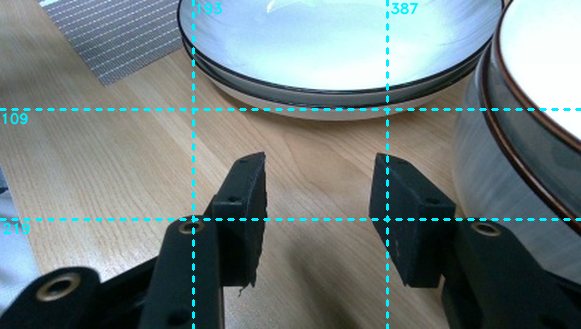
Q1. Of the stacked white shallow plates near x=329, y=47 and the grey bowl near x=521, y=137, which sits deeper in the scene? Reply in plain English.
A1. Of the stacked white shallow plates near x=329, y=47 and the grey bowl near x=521, y=137, the more remote from the camera is the stacked white shallow plates.

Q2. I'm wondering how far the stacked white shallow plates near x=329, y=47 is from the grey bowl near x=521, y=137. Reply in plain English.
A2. The real-world distance between the grey bowl near x=521, y=137 and the stacked white shallow plates near x=329, y=47 is approximately 141 mm.

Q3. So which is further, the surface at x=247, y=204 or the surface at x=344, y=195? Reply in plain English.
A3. For the surface at x=247, y=204 versus the surface at x=344, y=195, the deeper object is the surface at x=344, y=195.

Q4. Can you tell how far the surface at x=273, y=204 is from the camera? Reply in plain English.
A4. The camera sees the surface at x=273, y=204 at a depth of 137 mm.

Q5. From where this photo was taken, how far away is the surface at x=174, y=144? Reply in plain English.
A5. The surface at x=174, y=144 sits 162 mm from the camera.

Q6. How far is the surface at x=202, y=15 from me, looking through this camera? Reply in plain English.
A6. The camera is separated from the surface at x=202, y=15 by 183 mm.

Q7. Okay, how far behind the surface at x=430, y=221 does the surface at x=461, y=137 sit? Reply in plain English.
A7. The extra depth of the surface at x=461, y=137 over the surface at x=430, y=221 is 26 mm.

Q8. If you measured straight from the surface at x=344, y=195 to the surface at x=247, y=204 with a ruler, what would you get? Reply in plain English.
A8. Between the surface at x=344, y=195 and the surface at x=247, y=204, the distance is 74 mm.

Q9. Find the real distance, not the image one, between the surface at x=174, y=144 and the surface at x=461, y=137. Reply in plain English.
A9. A straight line from the surface at x=174, y=144 to the surface at x=461, y=137 would be 136 mm long.

